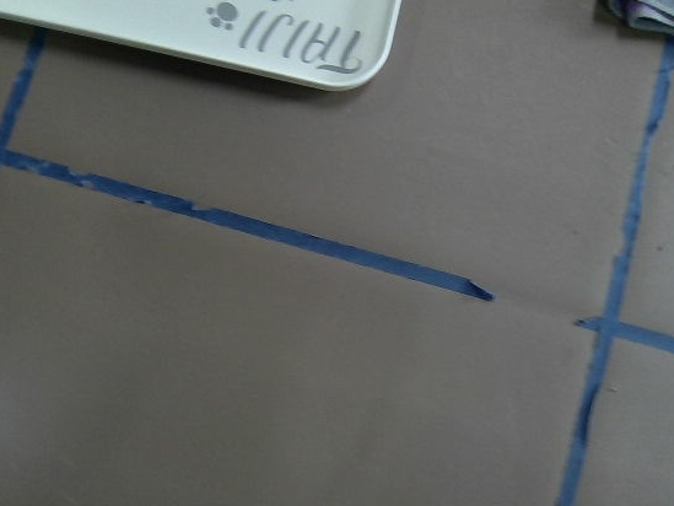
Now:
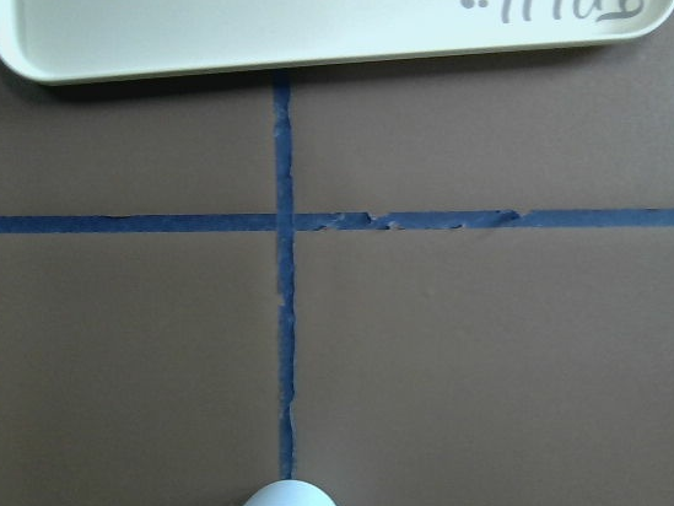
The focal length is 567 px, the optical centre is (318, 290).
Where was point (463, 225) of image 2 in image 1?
[147, 202]
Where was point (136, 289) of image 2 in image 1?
out of view
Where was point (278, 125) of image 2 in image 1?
[21, 73]
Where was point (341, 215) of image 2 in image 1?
[46, 163]
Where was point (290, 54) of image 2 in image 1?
[50, 18]
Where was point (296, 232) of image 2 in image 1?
[1, 166]
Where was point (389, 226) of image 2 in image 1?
[83, 184]
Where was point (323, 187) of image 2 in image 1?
[39, 134]
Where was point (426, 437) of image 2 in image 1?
[46, 381]
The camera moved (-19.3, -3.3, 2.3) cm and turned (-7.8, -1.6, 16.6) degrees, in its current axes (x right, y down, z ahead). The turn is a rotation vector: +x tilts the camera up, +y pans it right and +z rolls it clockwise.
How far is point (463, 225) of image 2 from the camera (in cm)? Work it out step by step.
Same point in image 1: (147, 202)
Lens distortion: small
Corrected for the turn = (147, 202) rotated by (7.8, 1.6, -16.6) degrees = (131, 175)
Parallax in x = 131 − 463 = -332 px
Pixels from centre = 131 − 318 = -187 px
Depth = (focal length × move right − pixels from centre × move ahead) / parallax = (567 × (-19.3) − (-187) × 2.3) / (-332) = (-10943.1 − (-430.1)) / (-332) = -10513 / (-332) = 31.7 cm
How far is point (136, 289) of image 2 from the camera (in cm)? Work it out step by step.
Same point in image 1: out of view, so can't triangulate
Depth by eye ≈ 32.2 cm
